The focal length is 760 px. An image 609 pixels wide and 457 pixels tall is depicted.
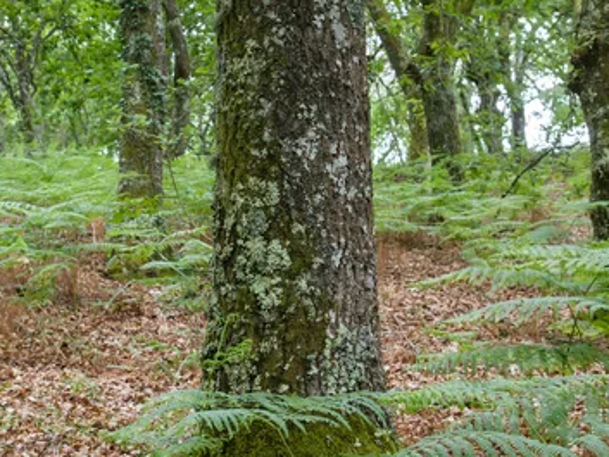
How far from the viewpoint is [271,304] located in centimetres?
323

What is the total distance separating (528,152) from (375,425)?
37.5 feet

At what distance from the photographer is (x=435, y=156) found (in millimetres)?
12440

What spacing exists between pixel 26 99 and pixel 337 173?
19.0m

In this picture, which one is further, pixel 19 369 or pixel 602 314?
pixel 19 369

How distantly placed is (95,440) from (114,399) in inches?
29.8

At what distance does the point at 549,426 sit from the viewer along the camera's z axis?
261cm

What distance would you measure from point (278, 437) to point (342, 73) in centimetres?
159

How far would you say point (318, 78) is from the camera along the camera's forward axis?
3292 mm

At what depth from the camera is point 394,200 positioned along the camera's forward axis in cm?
1135

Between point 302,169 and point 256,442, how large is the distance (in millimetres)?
1171

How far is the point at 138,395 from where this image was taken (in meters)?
5.35

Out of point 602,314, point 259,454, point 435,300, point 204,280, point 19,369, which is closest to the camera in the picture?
point 259,454

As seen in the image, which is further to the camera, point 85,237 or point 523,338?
point 85,237

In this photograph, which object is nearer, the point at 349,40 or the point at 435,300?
the point at 349,40

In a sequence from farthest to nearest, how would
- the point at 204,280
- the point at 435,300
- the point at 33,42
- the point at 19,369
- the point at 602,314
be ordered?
the point at 33,42, the point at 435,300, the point at 204,280, the point at 19,369, the point at 602,314

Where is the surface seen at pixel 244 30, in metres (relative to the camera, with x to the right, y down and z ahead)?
(-0.26, -0.86, 3.31)

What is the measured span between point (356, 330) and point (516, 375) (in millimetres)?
2682

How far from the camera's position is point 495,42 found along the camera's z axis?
43.0 ft

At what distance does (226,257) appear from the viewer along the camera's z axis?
11.0 feet

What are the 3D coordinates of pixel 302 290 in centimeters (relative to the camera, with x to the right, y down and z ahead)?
(-1, 26, 323)

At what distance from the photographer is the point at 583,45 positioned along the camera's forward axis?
274 inches

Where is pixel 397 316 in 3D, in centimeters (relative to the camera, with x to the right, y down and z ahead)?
(91, 87, 756)
